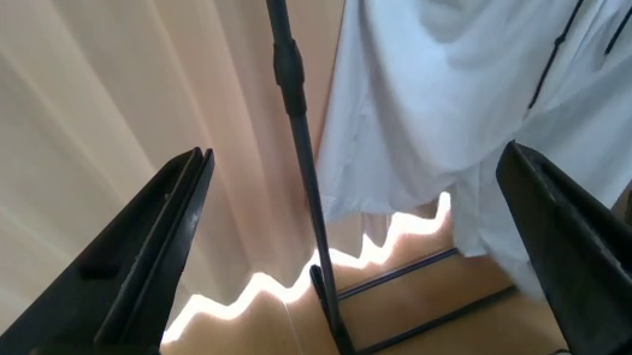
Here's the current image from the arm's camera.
Between the spot at pixel [458, 272] and the spot at pixel [604, 76], which is nearer the lens?
Answer: spot at pixel [604, 76]
depth of the spot at pixel [461, 209]
I need it in metres. Digits only.
Answer: 0.761
The spot at pixel [250, 265] vs the spot at pixel [47, 58]: is the first one farther from the camera? Return a boolean.
Answer: true
If I'm looking through this camera, how far away is the spot at pixel [582, 130] (metres)? Digits only.
Answer: 0.515
So how far away from us is the spot at pixel [415, 28] in this picture (metres)? Digits only.
Answer: 0.542
How far is the spot at pixel [458, 272] to the spot at pixel [461, 209] (metres)? Digits only.
Answer: 0.390
